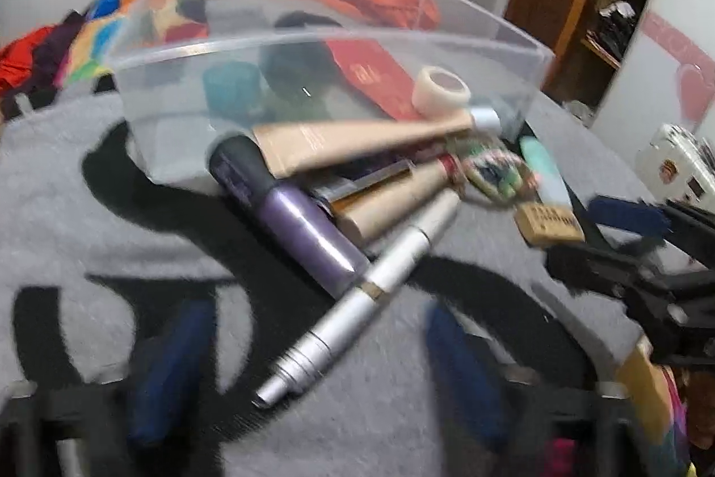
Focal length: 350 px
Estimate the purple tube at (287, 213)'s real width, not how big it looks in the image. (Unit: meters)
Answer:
About 0.021 meters.
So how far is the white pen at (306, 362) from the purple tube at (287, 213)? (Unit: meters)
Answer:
About 0.057 meters.
